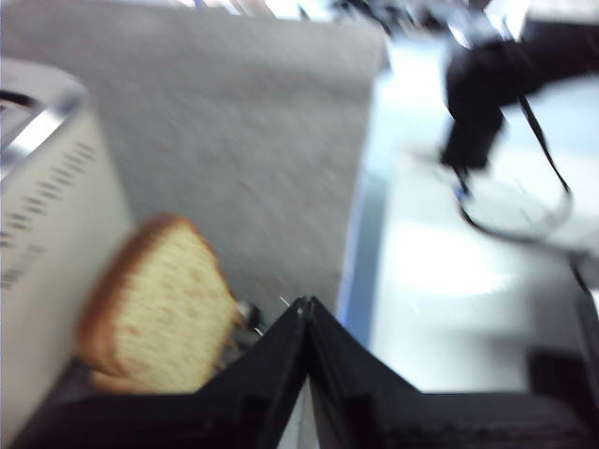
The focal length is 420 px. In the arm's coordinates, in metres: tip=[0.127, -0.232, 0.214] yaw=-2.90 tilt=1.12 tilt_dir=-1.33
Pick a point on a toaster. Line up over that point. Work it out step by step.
Toaster: pixel (51, 234)
Going straight down, the gripper lands: below the picture
Error right in the picture ~ -0.159 m
Error up in the picture ~ 0.108 m
Picture right, in the arm's axes = (cos(yaw), sin(yaw)) = (cos(-2.90), sin(-2.90)) = (-0.971, -0.239)
Picture up, in the arm's axes = (-sin(yaw), cos(yaw)) = (0.239, -0.971)
Move = error right * picture right + error up * picture up = -0.159 * (-0.971, -0.239) + 0.108 * (0.239, -0.971) = (0.180, -0.067) m
Target = tip + move = (0.127, -0.232) + (0.180, -0.067) = (0.307, -0.299) m
Length of the move = sqrt(0.180**2 + (-0.067)**2) = 0.192 m
Already lined up (within 0.02 m)? 0.192 >= 0.02, so no
